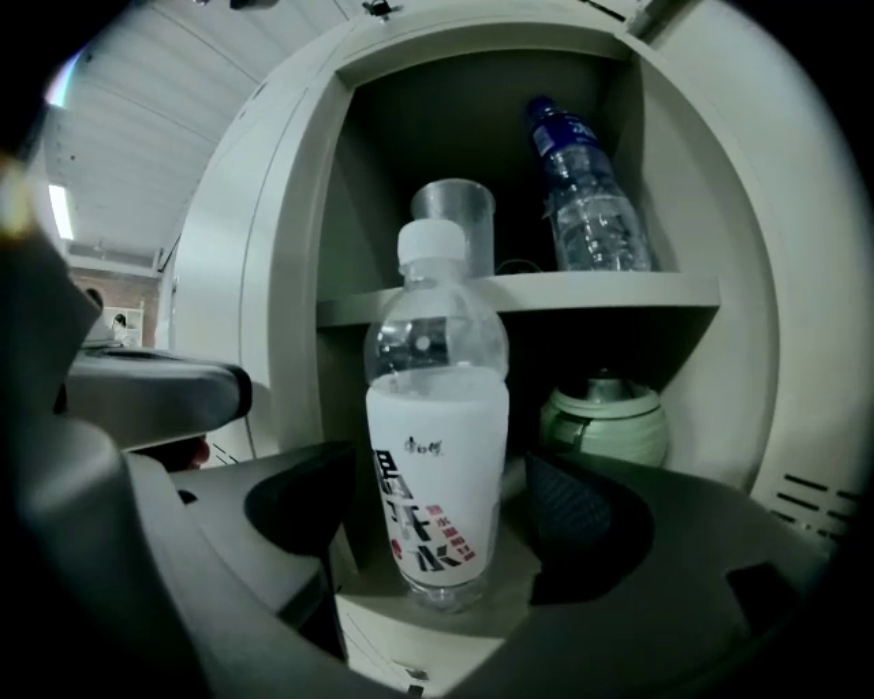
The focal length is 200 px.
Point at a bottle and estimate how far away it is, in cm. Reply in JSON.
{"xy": [434, 352], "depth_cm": 6.2}
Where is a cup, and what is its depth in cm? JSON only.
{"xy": [462, 202], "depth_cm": 12.2}
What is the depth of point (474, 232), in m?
0.125
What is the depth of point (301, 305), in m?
0.100
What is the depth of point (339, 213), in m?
0.152
